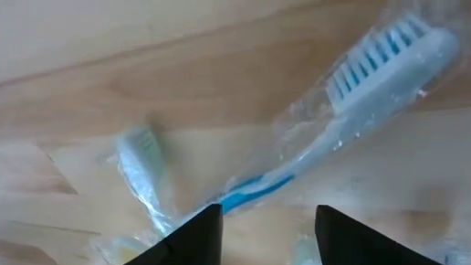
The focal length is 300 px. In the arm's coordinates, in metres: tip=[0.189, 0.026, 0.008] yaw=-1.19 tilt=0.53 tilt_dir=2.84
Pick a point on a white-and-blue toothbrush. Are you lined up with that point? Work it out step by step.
White-and-blue toothbrush: at (350, 119)
Spot straight below the gripper: (277, 196)
Error right in the image ~ 0.017 m
Error up in the image ~ 0.040 m
Image right, in the arm's axes = (cos(yaw), sin(yaw)) = (cos(-1.19), sin(-1.19)) = (0.372, -0.928)
Image up, in the arm's axes = (-sin(yaw), cos(yaw)) = (0.928, 0.372)
Move = error right * image right + error up * image up = 0.017 * (0.372, -0.928) + 0.040 * (0.928, 0.372) = (0.043, -0.001) m
New position = tip + move = (0.189, 0.026) + (0.043, -0.001) = (0.232, 0.025) m
Length of the move = sqrt(0.043**2 + (-0.001)**2) = 0.043 m
Lined up (within 0.02 m)? 0.043 >= 0.02, so no
